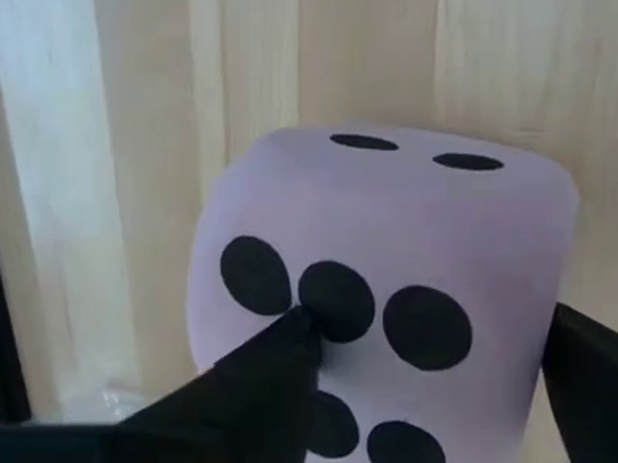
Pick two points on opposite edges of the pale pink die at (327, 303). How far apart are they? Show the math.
True size ≈ 6.9 cm
Endpoints: (189, 271), (542, 353)
Size in pixels = √((542 − 189)² + (353 − 271)²) = 362 px
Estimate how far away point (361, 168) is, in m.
0.089
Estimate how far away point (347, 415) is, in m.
0.097
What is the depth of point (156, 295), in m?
0.159
